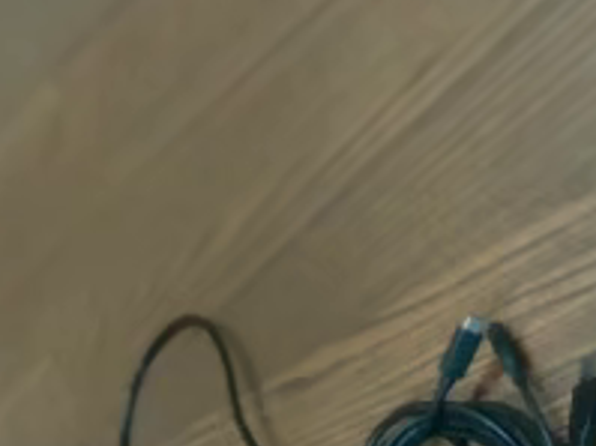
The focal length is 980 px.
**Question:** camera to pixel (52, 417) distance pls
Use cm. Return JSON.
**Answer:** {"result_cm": 70.0}

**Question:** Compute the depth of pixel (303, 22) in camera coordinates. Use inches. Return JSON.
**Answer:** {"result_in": 24.1}

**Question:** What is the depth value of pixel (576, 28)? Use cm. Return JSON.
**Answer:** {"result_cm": 45.7}

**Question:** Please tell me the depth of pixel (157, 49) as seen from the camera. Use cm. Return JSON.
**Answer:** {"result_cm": 72.9}

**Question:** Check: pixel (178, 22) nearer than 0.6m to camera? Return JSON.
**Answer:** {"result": false}

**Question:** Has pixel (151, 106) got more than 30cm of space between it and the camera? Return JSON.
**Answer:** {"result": true}

